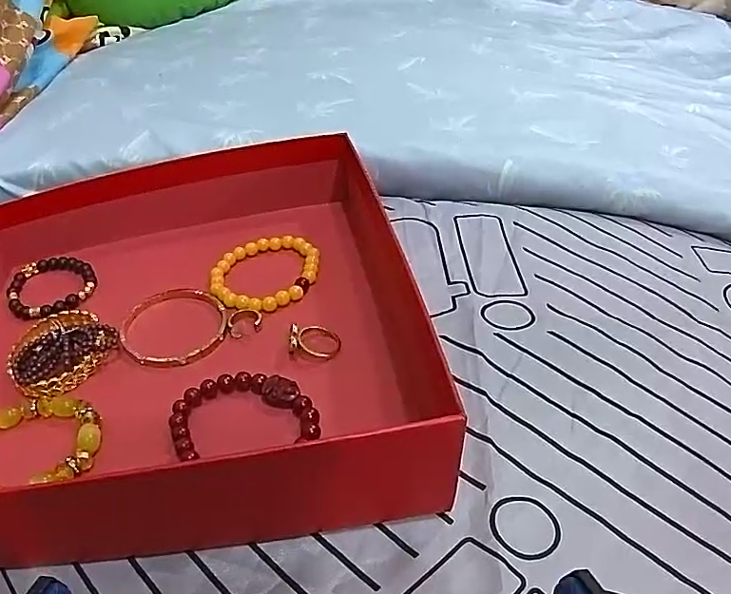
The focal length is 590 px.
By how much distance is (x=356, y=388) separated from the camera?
0.808 feet

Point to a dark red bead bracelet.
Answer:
(245,411)

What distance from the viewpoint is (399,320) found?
25.4 centimetres

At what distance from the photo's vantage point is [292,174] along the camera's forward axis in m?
0.363

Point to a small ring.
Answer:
[314,342]

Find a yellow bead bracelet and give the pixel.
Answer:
(31,442)

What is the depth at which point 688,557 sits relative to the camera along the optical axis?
0.573ft

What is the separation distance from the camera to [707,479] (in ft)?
0.662

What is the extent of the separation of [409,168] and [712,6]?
975 millimetres

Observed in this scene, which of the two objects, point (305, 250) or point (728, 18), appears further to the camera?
point (728, 18)

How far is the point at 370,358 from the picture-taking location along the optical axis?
0.855 feet

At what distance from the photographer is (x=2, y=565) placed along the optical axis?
0.175 m

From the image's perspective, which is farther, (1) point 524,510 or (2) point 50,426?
(2) point 50,426

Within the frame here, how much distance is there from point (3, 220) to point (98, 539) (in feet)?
0.847

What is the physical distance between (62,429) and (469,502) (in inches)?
7.01

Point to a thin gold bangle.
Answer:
[171,330]

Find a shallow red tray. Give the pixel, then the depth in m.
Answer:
(160,513), 0.169 m

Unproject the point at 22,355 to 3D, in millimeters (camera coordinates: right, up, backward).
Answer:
(-174, -23, -264)

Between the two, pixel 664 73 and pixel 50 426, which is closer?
pixel 50 426

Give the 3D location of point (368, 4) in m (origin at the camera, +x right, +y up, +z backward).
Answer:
(0.013, 0.457, -0.835)

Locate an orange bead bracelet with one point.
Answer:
[266, 273]

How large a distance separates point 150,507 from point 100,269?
8.43 inches

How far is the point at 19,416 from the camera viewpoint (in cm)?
23.8
